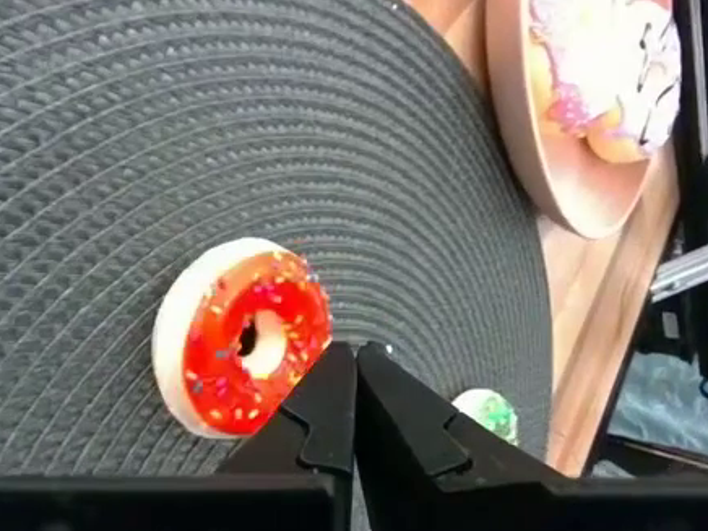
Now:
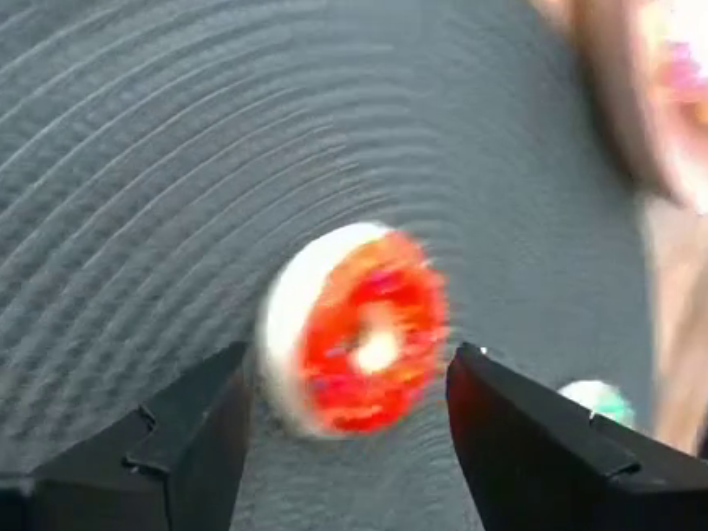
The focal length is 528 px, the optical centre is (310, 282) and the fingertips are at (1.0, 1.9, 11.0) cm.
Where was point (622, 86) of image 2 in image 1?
[519, 120]
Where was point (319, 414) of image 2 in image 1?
[202, 416]
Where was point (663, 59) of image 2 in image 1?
[555, 97]
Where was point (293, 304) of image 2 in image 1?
[183, 309]
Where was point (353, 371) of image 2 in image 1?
[237, 375]
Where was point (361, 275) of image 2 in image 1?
[249, 285]
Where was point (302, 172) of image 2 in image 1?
[203, 186]
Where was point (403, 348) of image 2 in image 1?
[287, 355]
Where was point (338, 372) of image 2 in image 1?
[222, 376]
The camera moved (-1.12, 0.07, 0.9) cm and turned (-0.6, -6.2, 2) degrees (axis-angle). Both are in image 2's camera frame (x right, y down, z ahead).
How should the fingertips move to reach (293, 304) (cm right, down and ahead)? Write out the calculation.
Same point in image 1: (183, 309)
Lens distortion: small
Without the rotation = (183, 309) rotated by (0.6, 6.2, -2) degrees = (243, 306)
Parallax in x = 243 - 293 = -50 px
Pixels from centre = 243 - 310 = -67 px
Depth = (focal length * move right - pixels from centre * move ahead) / parallax = (528 * (-1.12) - (-67) * 0.9) / (-50) = (-591.36 - (-60.3)) / (-50) = -531.06 / (-50) = 10.6 cm
Right of the camera = (x - centre x) * depth / focal length = (293 - 310) * 10.6 / 528 = -0.3 cm
Down from the camera = (y - centre y) * depth / focal length = (304 - 282) * 10.6 / 528 = 0.4 cm
From the fingertips = (right, down, depth) - fingertips = (-0.3, 0.4, 10.6) - (1.0, 1.9, 11.0) = (-1.3, -1.5, -0.4) cm
Would the fingertips close on that exact spot? maybe
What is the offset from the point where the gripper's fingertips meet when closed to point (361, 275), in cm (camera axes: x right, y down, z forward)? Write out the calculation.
Same point in image 1: (249, 285)
Lens distortion: small
Without the rotation = (249, 285) rotated by (0.6, 6.2, -2) degrees = (306, 281)
Parallax in x = 306 - 361 = -55 px
Pixels from centre = 306 - 310 = -4 px
Depth = (focal length * move right - pixels from centre * move ahead) / parallax = (528 * (-1.12) - (-4) * 0.9) / (-55) = (-591.36 - (-3.6)) / (-55) = -587.76 / (-55) = 10.7 cm
Right of the camera = (x - centre x) * depth / focal length = (361 - 310) * 10.7 / 528 = 1.0 cm
Down from the camera = (y - centre y) * depth / focal length = (275 - 282) * 10.7 / 528 = -0.1 cm
From the fingertips = (right, down, depth) - fingertips = (1.0, -0.1, 10.7) - (1.0, 1.9, 11.0) = (0.0, -2.0, -0.3) cm
Would the fingertips close on that exact spot? no
